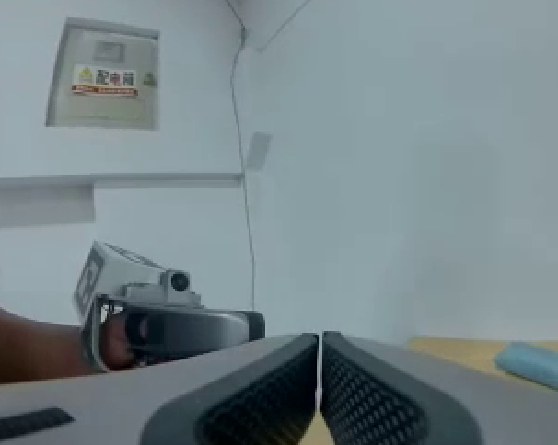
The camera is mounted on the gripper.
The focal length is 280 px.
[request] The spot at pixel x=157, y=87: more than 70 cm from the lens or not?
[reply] yes
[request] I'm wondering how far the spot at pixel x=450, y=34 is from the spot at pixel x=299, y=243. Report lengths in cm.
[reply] 98.9 cm
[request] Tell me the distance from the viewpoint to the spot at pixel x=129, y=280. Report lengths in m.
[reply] 0.236 m
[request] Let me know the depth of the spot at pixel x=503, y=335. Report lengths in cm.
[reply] 59.2 cm
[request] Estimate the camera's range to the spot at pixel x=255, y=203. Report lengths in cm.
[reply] 148.9 cm
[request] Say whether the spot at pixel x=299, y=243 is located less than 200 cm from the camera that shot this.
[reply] yes
